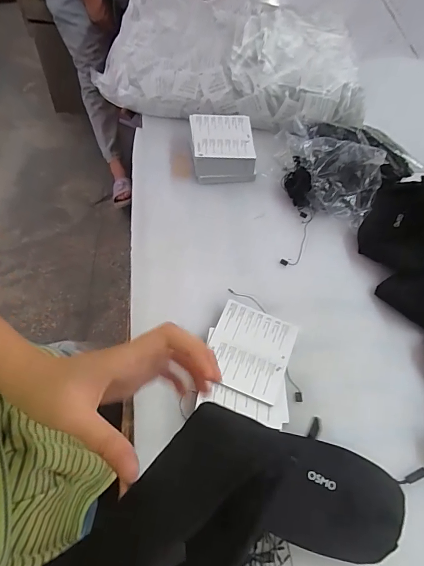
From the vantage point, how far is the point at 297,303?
1.561 ft

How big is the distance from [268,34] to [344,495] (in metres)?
0.676

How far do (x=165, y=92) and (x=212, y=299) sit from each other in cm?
34.8

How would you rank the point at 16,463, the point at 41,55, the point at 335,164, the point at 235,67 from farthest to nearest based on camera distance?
the point at 41,55 > the point at 235,67 > the point at 335,164 > the point at 16,463

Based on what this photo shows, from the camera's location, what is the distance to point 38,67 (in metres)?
1.861

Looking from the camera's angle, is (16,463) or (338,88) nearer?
(16,463)

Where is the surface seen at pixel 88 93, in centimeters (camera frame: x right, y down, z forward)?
(-46.8, -71.6, 145.3)

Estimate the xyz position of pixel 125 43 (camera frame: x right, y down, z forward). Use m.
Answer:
(-0.154, -0.427, 0.684)

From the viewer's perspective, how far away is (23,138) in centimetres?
185.6

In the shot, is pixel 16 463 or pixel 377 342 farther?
pixel 377 342

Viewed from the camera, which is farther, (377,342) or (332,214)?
(332,214)

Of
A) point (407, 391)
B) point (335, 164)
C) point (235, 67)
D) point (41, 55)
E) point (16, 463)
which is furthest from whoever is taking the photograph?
point (41, 55)

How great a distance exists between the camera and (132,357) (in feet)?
0.861

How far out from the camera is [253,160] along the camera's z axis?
1.827 ft

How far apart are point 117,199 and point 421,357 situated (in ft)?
4.232

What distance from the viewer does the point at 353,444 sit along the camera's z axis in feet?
1.307

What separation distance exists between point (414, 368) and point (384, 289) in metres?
0.105

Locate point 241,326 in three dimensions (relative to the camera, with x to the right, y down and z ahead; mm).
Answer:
(34, 51, 447)

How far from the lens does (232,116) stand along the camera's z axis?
60.8 cm

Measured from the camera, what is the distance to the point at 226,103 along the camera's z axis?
0.604 m

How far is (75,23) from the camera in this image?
135.1 cm

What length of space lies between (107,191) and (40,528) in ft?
5.168

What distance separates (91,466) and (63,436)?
39 millimetres
